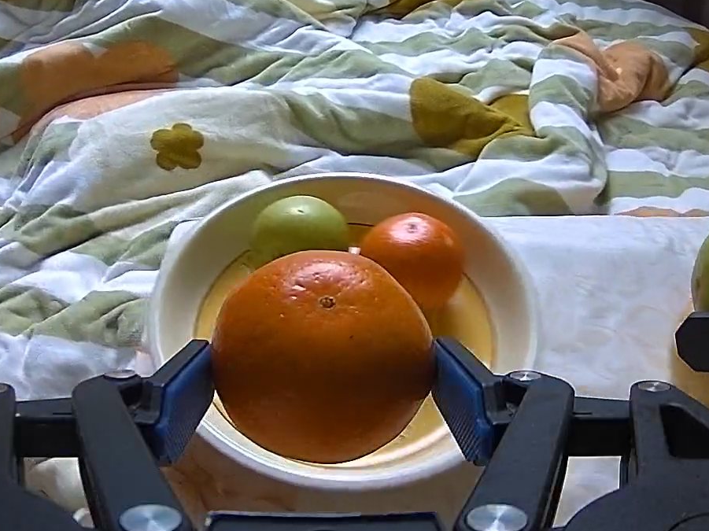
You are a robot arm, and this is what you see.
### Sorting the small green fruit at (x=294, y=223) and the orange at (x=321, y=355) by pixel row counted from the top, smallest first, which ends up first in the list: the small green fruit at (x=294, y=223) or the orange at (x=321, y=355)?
the small green fruit

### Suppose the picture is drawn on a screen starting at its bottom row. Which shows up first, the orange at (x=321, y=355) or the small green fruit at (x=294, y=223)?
the orange

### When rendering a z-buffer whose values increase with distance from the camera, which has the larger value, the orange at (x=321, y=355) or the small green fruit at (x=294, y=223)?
the small green fruit

